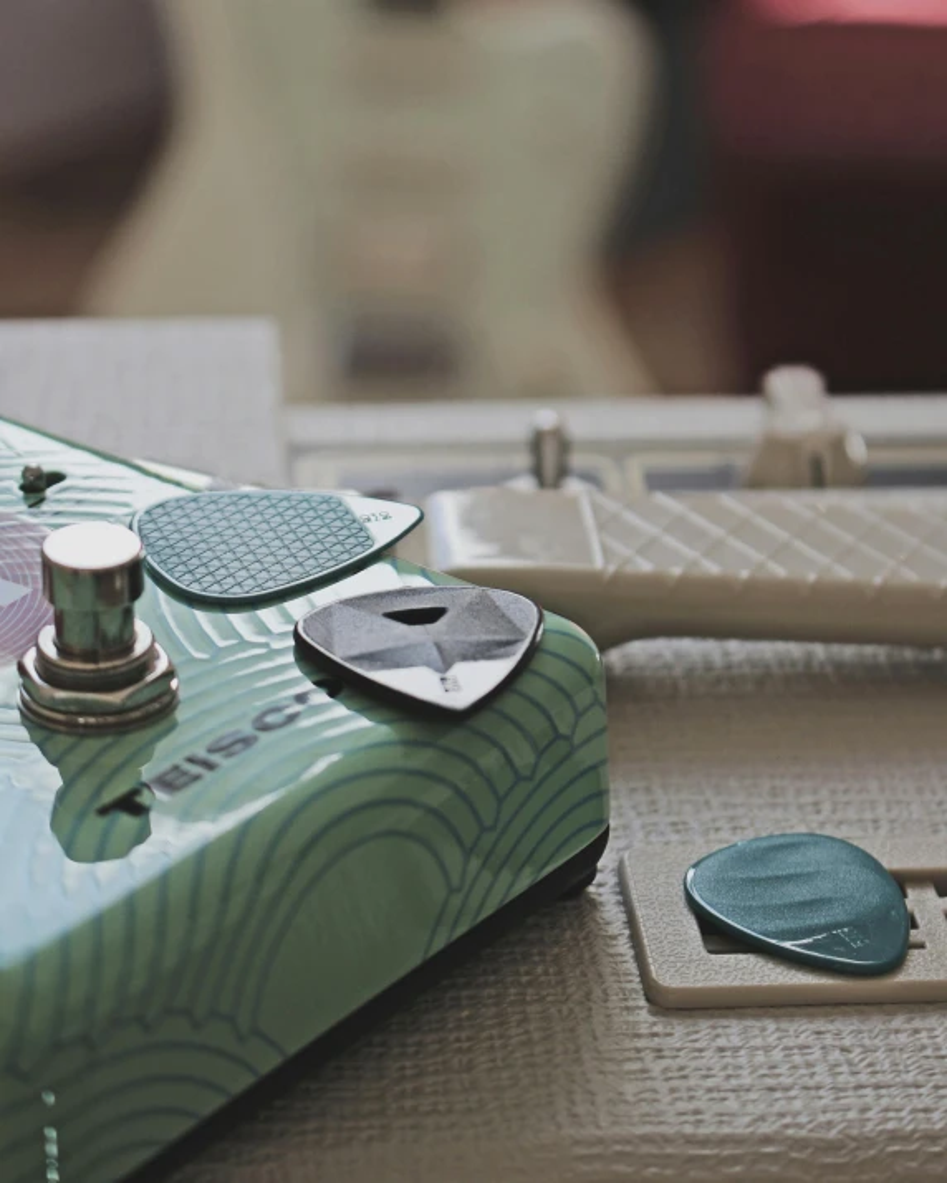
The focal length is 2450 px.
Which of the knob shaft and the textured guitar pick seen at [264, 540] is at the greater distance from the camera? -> The textured guitar pick.
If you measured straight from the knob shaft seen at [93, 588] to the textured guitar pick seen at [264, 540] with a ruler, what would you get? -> Approximately 4.2 cm.
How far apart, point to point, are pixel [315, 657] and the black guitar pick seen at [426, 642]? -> Approximately 1.1 cm.
